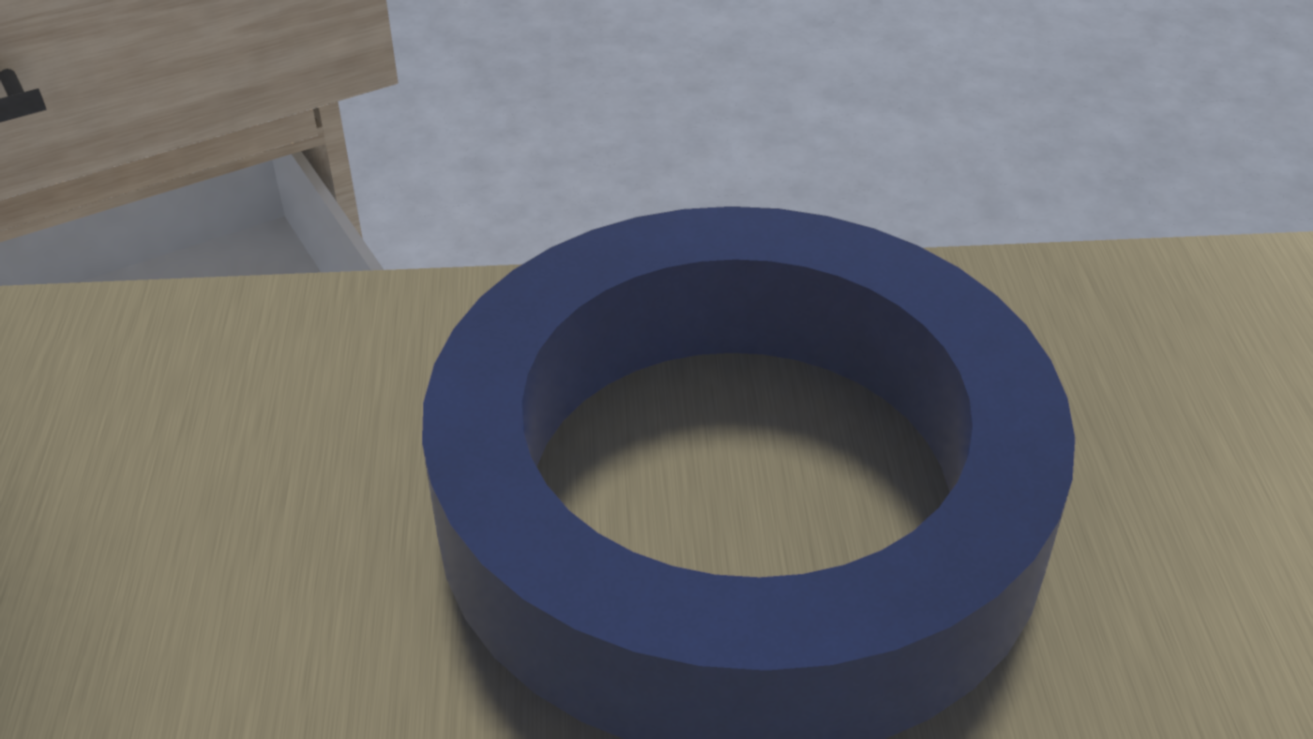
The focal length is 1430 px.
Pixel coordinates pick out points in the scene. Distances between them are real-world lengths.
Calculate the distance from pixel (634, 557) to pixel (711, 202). 62.3 inches
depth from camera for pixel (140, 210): 45.5 inches
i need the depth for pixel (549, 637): 8.4 inches
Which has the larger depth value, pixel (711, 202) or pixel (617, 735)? pixel (711, 202)
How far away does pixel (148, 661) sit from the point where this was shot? 9.2 inches
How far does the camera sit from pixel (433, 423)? 9.4 inches
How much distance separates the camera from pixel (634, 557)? 8.6 inches
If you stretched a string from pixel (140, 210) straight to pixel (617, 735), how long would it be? 40.8 inches
